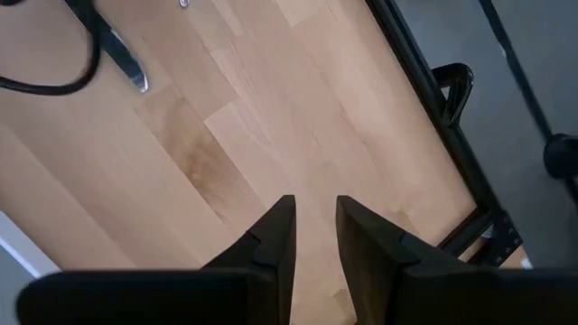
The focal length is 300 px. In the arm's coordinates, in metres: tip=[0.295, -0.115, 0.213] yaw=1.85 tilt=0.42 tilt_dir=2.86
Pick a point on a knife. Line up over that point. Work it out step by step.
Knife: pixel (113, 45)
Spot straight below the gripper: (250, 177)
Offset right in the image ≈ -0.134 m
Offset up in the image ≈ 0.130 m
Image right, in the arm's axes = (cos(yaw), sin(yaw)) = (cos(1.85), sin(1.85)) = (-0.276, 0.961)
Image up, in the arm's axes = (-sin(yaw), cos(yaw)) = (-0.961, -0.276)
Move = offset right × image right + offset up × image up = -0.134 × (-0.276, 0.961) + 0.130 × (-0.961, -0.276) = (-0.088, -0.165) m
Target = tip + move = (0.295, -0.115) + (-0.088, -0.165) = (0.207, -0.280) m
Length of the move = √((-0.088)² + (-0.165)²) = 0.187 m
Lined up before moving (within 0.02 m)? 0.187 ≥ 0.02, so no
